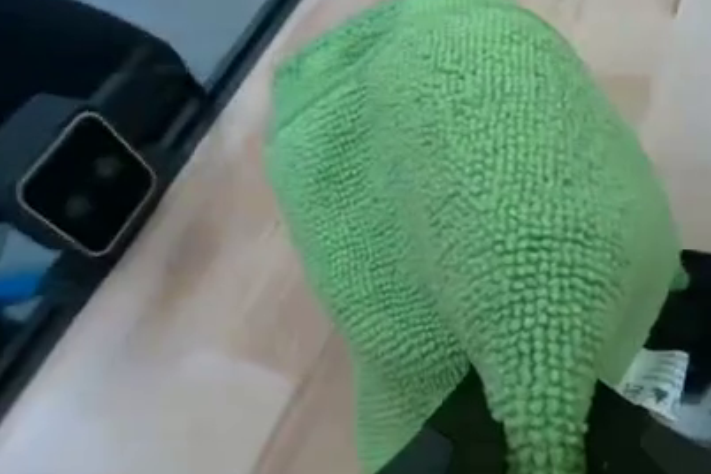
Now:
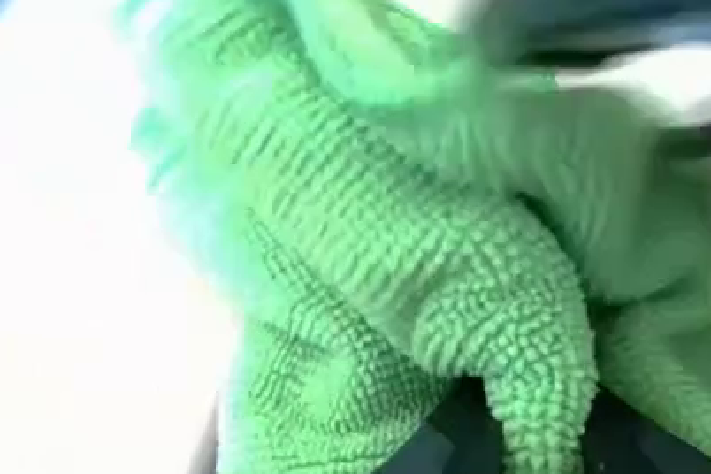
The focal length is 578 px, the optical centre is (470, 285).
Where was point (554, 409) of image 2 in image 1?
moved
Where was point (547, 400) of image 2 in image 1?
moved
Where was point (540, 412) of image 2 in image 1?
moved
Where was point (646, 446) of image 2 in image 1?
on the gripper
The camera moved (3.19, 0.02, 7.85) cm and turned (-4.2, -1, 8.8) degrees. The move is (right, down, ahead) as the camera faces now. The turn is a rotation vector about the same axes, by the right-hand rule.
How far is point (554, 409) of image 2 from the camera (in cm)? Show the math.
In image 1: it moved, so can't triangulate
Depth by eye ~ 7.9 cm
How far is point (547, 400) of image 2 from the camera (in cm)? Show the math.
In image 1: it moved, so can't triangulate
Depth by eye ~ 7.9 cm
